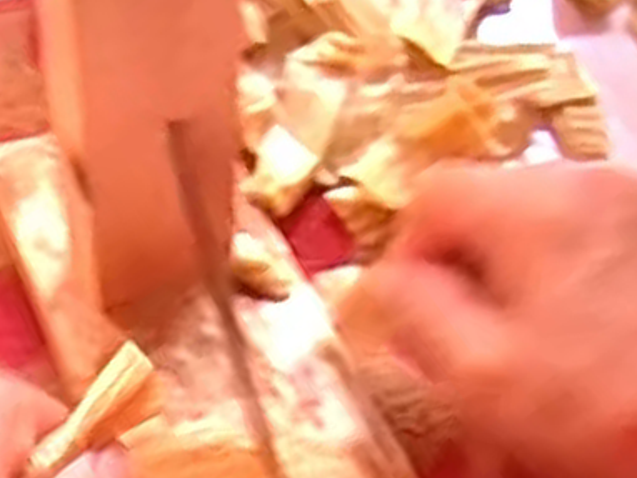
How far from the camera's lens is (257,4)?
0.423 m

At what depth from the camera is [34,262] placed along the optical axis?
1.194 ft

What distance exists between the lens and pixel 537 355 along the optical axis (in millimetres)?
290

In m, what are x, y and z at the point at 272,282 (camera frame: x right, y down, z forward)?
(-0.013, 0.012, 0.364)

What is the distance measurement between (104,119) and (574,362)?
0.122 meters

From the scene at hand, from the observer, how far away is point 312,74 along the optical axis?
0.411 m

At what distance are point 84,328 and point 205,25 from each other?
0.333 ft

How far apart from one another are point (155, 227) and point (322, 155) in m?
0.083

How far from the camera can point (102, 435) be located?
0.296 meters

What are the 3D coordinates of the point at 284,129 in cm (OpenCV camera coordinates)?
(-1.1, -3.5, 40.2)

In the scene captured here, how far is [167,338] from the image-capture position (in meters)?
0.351

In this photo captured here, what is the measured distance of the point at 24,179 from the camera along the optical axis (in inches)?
14.79

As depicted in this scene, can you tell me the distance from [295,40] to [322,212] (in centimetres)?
6.5

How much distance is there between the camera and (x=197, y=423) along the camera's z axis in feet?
1.106

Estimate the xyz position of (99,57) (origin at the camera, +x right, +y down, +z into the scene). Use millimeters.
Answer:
(-49, -41, 283)

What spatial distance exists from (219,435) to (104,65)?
0.345 ft

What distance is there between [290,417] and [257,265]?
0.152 feet

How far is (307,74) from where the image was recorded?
0.412 metres
